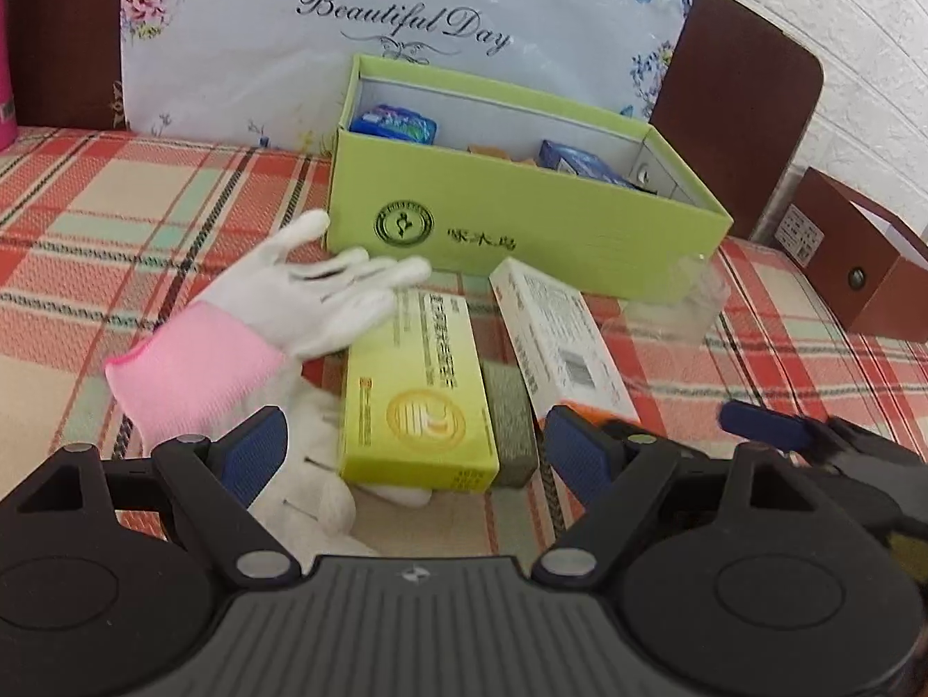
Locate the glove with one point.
<282, 318>
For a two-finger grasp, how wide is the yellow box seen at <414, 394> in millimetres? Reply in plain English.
69 millimeters
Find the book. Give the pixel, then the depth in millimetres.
I can't spot any book.
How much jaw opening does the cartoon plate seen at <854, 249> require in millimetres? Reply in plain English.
I can't see the cartoon plate here.
